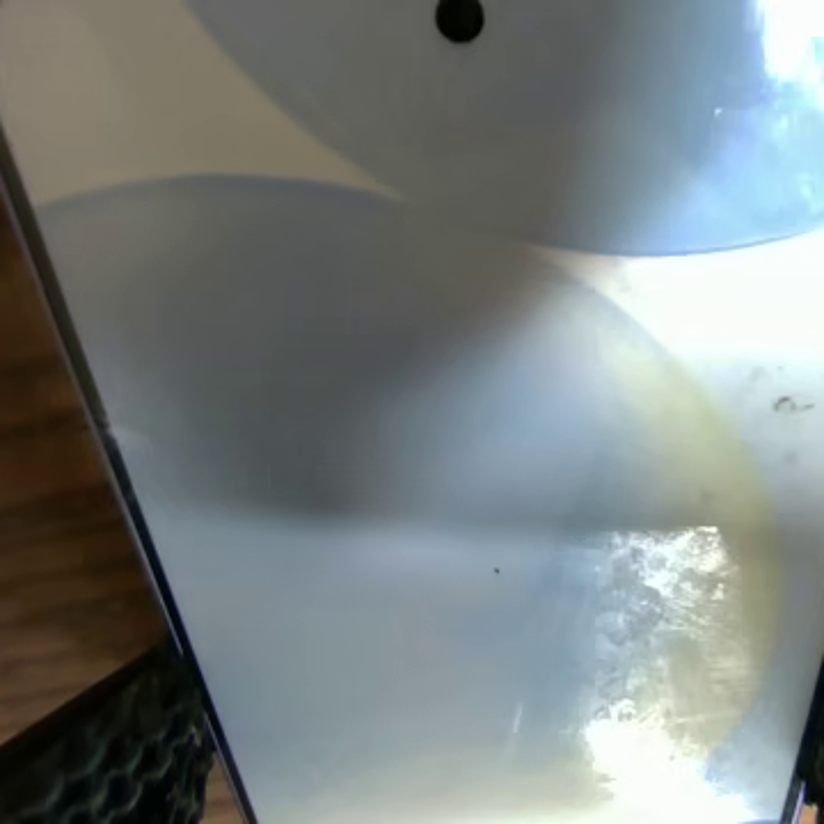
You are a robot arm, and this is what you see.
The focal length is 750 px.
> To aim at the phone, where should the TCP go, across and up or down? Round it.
0 centimeters left, then 6 centimeters up
